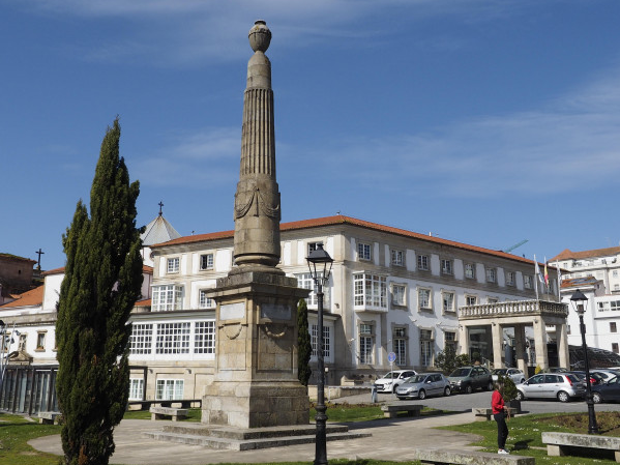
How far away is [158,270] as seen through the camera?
2266 inches

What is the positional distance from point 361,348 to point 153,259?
72.9ft

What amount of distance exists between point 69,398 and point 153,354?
3537 centimetres

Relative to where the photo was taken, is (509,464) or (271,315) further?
(271,315)

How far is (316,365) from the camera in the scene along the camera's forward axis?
41699mm

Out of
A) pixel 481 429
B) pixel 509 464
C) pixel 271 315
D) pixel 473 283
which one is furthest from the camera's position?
pixel 473 283

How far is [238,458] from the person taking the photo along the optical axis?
13.0 meters

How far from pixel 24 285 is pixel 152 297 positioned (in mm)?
22349

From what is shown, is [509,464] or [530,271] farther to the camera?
[530,271]

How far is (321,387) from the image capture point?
11.6 metres

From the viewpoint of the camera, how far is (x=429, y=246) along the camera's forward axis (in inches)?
2148

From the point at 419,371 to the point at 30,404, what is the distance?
29204mm

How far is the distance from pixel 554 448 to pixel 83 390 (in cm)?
1047

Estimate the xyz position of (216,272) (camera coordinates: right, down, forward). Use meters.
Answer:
(-7.84, 3.39, 53.50)

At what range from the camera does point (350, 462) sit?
12059 mm

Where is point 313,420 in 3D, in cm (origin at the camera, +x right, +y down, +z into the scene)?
(8, 587, 2022)

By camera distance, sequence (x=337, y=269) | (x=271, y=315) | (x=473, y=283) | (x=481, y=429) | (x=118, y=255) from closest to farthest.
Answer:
(x=118, y=255), (x=271, y=315), (x=481, y=429), (x=337, y=269), (x=473, y=283)

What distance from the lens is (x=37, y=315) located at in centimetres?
5510

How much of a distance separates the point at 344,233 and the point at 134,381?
18.4 m

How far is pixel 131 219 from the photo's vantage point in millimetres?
8640

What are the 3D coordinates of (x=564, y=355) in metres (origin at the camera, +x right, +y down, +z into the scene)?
(18.41, 8.90, 47.54)

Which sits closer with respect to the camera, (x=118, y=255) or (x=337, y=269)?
(x=118, y=255)

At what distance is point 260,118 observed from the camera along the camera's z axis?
17.8 meters
